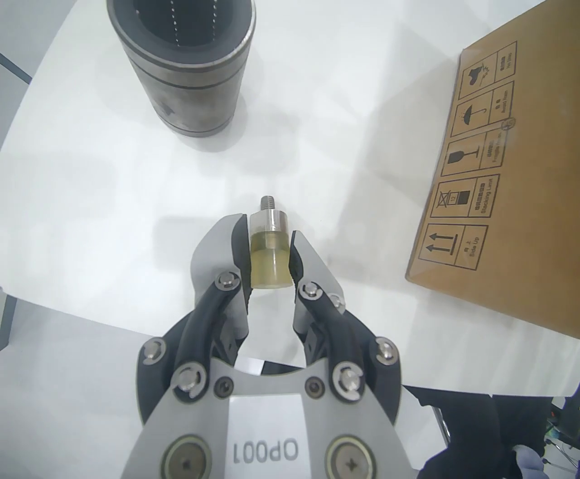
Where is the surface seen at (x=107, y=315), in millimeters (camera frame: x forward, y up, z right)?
(133, -50, -107)

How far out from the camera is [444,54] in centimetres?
19.1

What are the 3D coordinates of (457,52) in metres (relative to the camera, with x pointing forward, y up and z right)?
(0.196, 0.184, 0.184)

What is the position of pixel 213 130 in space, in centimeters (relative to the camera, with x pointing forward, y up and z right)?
(13.0, 6.4, -3.8)

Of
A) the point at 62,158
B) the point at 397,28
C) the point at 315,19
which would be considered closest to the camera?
the point at 62,158

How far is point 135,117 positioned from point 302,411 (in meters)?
0.166

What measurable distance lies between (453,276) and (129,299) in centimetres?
22.8

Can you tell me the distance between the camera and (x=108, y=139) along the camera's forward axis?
0.124 meters

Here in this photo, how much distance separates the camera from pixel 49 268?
0.121 meters

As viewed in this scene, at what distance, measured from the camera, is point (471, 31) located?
0.657 feet

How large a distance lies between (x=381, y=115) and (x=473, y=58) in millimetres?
116

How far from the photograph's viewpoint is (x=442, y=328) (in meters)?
0.219

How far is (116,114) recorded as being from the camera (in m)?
0.124

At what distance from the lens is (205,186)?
0.468ft

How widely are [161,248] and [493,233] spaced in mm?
221

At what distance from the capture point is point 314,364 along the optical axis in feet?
0.217

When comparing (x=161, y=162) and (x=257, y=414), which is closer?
(x=257, y=414)

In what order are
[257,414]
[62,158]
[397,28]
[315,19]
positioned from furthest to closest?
[397,28] → [315,19] → [62,158] → [257,414]

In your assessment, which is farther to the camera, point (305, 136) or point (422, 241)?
point (422, 241)

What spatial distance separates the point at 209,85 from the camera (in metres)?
0.086

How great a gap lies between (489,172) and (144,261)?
0.817 feet

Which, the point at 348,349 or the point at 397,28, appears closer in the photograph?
the point at 348,349

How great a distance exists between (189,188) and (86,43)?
0.343 ft
